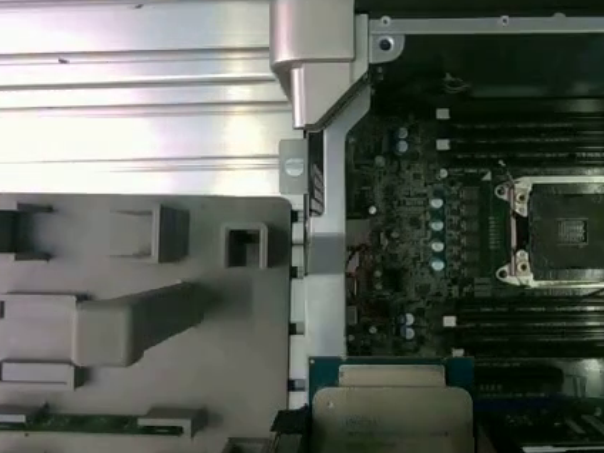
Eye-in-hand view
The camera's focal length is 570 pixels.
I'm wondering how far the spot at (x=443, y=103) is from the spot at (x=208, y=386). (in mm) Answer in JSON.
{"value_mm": 255}
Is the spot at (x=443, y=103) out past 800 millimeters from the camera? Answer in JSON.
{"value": false}
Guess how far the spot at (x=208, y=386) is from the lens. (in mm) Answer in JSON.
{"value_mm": 404}
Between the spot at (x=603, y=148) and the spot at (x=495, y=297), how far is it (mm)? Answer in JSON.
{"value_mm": 125}
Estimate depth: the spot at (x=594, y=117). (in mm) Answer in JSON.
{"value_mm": 363}
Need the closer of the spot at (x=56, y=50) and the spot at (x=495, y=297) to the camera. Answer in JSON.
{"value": "spot at (x=495, y=297)"}
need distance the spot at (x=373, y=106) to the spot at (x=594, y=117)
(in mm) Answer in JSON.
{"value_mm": 151}
